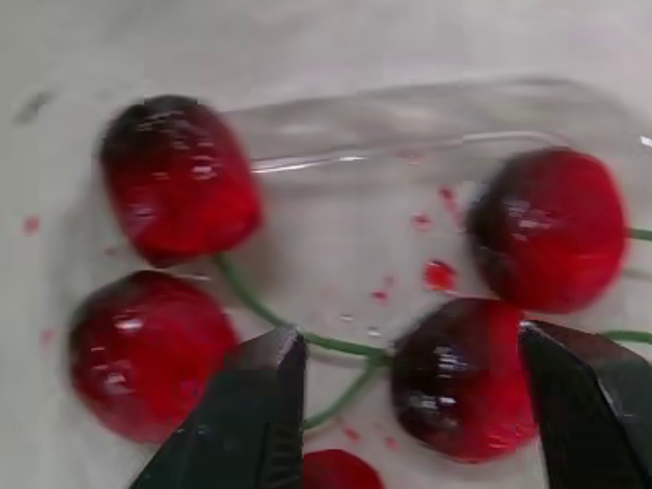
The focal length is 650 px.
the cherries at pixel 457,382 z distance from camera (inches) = 4.6
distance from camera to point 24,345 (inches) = 5.5
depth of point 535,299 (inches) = 4.9
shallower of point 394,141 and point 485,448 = point 485,448
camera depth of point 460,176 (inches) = 5.4
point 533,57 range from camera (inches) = 5.5
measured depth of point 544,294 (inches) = 4.8
